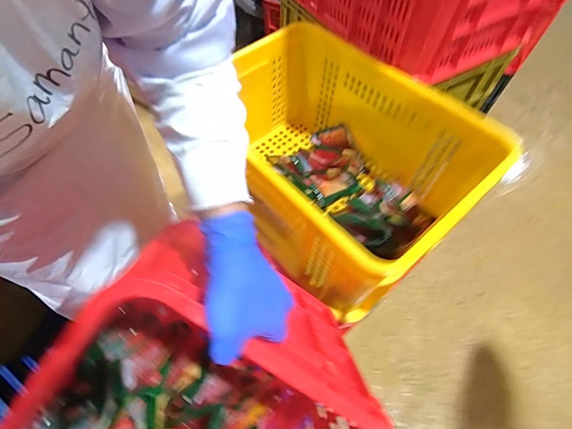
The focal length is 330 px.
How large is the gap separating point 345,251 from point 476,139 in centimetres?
33.5

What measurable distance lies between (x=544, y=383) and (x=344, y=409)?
1151 mm

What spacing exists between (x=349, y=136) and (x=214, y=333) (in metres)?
0.635

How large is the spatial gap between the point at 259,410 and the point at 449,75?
2.377 ft

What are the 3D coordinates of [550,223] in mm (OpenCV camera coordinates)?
(1088, 44, 1448)

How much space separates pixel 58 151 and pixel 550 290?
156.4cm

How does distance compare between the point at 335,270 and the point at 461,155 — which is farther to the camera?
the point at 461,155

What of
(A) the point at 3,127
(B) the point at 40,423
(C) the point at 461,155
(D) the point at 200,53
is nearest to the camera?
(A) the point at 3,127

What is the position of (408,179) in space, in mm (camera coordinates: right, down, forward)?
(273, -76, 770)

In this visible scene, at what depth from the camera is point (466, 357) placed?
1110 millimetres

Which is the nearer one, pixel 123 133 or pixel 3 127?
pixel 3 127

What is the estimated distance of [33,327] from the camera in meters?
0.843

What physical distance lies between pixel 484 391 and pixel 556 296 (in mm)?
479

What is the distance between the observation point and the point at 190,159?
0.905 feet

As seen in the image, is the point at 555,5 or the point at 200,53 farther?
the point at 555,5

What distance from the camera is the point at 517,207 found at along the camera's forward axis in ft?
4.971

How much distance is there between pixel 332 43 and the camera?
0.722 meters

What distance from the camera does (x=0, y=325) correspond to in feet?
2.517

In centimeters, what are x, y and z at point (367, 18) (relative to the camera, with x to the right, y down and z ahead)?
(15.5, -38.2, 67.4)

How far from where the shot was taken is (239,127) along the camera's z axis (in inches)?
12.32

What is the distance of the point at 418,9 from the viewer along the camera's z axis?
1.903 feet

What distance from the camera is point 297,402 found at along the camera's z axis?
0.632 m

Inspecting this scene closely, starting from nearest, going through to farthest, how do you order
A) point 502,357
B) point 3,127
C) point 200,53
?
1. point 3,127
2. point 200,53
3. point 502,357
